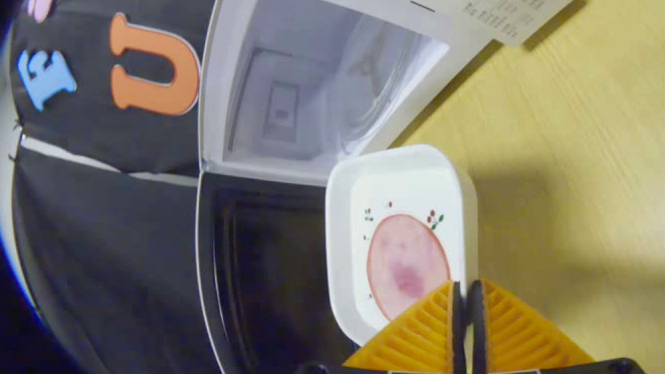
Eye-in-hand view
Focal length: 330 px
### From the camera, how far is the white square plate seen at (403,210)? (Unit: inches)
7.8 in

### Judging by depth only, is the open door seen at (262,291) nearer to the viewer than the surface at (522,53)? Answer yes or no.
no

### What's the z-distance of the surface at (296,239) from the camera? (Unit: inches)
17.4 in

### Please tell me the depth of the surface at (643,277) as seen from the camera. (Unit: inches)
4.6 in

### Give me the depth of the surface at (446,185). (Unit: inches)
6.6 in

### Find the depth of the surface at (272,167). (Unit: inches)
17.2 in

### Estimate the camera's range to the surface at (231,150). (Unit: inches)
16.6 in

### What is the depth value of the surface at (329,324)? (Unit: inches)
16.8 in

